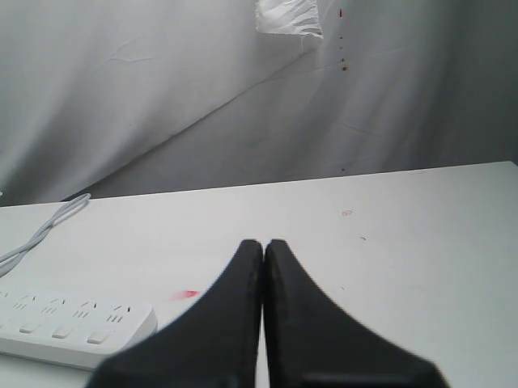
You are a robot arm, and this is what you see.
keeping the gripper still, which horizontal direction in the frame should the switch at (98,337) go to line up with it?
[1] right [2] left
[1] right
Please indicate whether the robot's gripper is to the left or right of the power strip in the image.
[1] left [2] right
[2] right
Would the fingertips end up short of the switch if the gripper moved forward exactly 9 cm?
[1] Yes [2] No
[1] Yes
